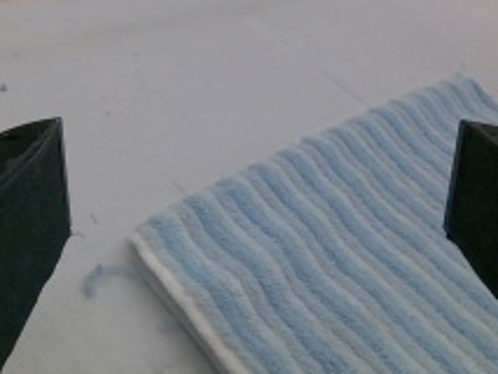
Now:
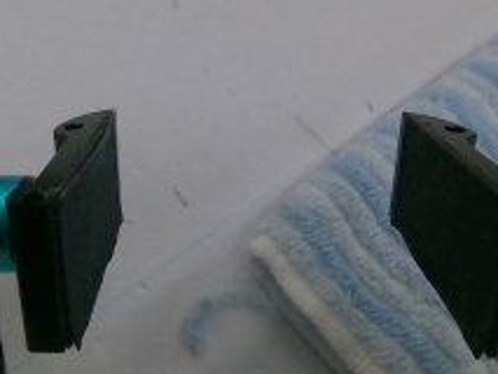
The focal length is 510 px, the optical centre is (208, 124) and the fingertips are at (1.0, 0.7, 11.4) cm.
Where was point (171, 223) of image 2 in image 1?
[85, 231]
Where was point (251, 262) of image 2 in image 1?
[127, 246]
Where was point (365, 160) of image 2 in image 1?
[203, 197]
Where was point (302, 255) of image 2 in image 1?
[158, 245]
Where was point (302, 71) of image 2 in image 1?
[180, 153]
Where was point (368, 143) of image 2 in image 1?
[208, 190]
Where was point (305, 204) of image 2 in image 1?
[164, 219]
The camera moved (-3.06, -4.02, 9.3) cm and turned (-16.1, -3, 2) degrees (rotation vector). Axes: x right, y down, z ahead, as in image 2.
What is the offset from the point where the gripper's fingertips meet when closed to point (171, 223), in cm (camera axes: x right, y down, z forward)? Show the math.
Same point in image 1: (85, 231)
Lens distortion: small
With the camera's turn undone = (85, 231) rotated by (16.1, 3, -2) degrees = (116, 89)
Parallax in y = 89 − 223 = -134 px
Pixels from centre = 89 − 124 = -35 px
Depth = (focal length × move down − pixels from centre × move ahead) ÷ parallax = (510 × (-4.02) − (-35) × 9.3) ÷ (-134) = (-2050.2 − (-325.5)) ÷ (-134) = -1724.7 ÷ (-134) = 12.9 cm
Right of the camera = (x − centre x) × depth ÷ focal length = (171 − 208) × 12.9 ÷ 510 = -0.9 cm
Down from the camera = (y − centre y) × depth ÷ focal length = (223 − 124) × 12.9 ÷ 510 = 2.5 cm
From the fingertips = (right, down, depth) − fingertips = (-0.9, 2.5, 12.9) − (1.0, 0.7, 11.4) = (-1.9, 1.8, 1.5) cm
Between the fingers? no
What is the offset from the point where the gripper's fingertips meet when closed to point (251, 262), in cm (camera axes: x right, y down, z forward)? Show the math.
Same point in image 1: (127, 246)
Lens distortion: small
With the camera's turn undone = (127, 246) rotated by (16.1, 3, -2) degrees = (158, 102)
Parallax in y = 102 − 262 = -160 px
Pixels from centre = 102 − 124 = -22 px
Depth = (focal length × move down − pixels from centre × move ahead) ÷ parallax = (510 × (-4.02) − (-22) × 9.3) ÷ (-160) = (-2050.2 − (-204.6)) ÷ (-160) = -1845.6 ÷ (-160) = 11.5 cm
Right of the camera = (x − centre x) × depth ÷ focal length = (251 − 208) × 11.5 ÷ 510 = 1.0 cm
Down from the camera = (y − centre y) × depth ÷ focal length = (262 − 124) × 11.5 ÷ 510 = 3.1 cm
From the fingertips = (right, down, depth) − fingertips = (1.0, 3.1, 11.5) − (1.0, 0.7, 11.4) = (0.0, 2.4, 0.1) cm
Between the fingers? no
